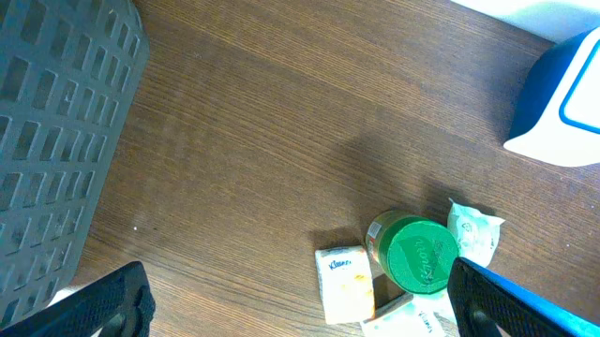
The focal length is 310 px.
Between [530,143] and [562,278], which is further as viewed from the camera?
[562,278]

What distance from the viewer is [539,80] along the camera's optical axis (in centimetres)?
32.9

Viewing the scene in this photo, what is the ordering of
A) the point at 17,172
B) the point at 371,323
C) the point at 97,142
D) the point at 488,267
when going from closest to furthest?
the point at 17,172 < the point at 97,142 < the point at 371,323 < the point at 488,267

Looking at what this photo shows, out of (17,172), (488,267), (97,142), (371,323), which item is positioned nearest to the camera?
(17,172)

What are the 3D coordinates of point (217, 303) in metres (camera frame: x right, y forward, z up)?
(-0.094, 0.344, -0.153)

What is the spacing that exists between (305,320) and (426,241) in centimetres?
17.0

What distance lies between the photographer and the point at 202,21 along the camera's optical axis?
35.5 centimetres

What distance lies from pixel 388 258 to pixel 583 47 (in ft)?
0.86

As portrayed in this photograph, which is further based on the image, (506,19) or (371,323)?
(506,19)

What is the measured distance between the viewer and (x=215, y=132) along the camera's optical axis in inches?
13.81

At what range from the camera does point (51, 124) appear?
0.726ft

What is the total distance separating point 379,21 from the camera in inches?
14.16

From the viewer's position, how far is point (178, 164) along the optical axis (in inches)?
13.73

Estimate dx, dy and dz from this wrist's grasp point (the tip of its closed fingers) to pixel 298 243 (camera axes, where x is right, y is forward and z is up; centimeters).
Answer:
(-0.1, 25.3, -5.2)

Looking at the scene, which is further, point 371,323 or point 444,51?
point 444,51

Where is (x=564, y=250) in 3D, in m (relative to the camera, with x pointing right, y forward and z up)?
(0.312, 0.355, -0.096)

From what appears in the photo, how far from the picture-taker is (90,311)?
0.07m

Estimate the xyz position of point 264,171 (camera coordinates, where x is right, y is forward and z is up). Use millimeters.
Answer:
(-41, 351, -3)

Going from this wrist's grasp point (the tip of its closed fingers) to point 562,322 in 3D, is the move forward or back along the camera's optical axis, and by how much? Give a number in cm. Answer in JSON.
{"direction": "back", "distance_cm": 3.3}

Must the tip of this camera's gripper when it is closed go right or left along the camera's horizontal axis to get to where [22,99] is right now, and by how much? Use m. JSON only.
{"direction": "left", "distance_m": 0.173}

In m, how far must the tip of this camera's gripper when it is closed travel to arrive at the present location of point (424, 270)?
0.21

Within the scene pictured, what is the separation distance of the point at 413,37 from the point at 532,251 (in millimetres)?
288

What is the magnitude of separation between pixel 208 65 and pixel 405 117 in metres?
0.24

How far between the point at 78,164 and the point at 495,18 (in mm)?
480

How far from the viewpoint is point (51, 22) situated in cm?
19.2

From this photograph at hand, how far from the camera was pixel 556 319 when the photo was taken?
6.3 centimetres

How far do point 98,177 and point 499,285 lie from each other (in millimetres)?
365
